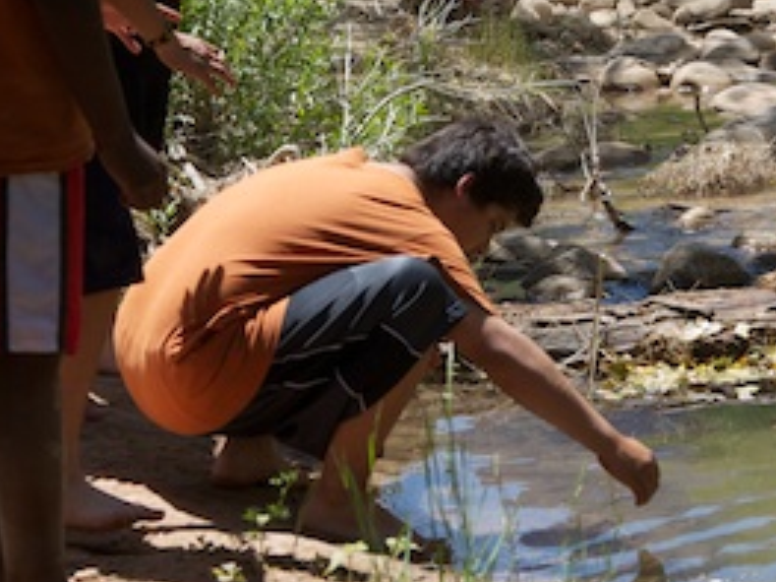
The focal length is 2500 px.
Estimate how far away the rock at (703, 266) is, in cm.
647.7
